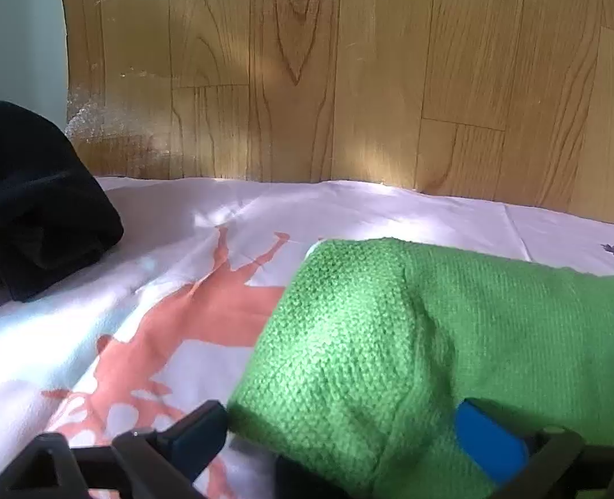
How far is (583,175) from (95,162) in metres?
0.538

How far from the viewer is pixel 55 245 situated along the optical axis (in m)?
0.235

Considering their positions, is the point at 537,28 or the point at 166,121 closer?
the point at 537,28

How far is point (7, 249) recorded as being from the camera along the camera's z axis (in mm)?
213

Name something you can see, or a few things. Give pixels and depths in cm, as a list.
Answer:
- pink bedsheet (22, 349): 18.1 cm
- green knitted garment (537, 332): 13.8 cm

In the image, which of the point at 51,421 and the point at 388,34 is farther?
the point at 388,34

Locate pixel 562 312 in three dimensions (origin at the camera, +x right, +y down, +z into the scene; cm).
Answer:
(9.8, 2.2, 14.2)

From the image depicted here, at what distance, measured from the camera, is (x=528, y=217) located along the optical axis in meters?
0.375

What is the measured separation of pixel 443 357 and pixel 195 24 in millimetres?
398

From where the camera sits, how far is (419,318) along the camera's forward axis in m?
0.143

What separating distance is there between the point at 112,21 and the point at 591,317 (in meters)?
0.487

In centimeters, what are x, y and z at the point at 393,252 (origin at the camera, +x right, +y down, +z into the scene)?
(3.5, 0.1, 16.8)

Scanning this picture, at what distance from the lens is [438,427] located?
12.3 centimetres

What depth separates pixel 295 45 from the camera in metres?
0.385

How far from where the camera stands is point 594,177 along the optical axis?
0.379 meters

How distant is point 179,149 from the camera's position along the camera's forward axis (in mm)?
436

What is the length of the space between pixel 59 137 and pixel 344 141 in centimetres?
26.9

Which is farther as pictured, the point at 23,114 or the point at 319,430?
the point at 23,114
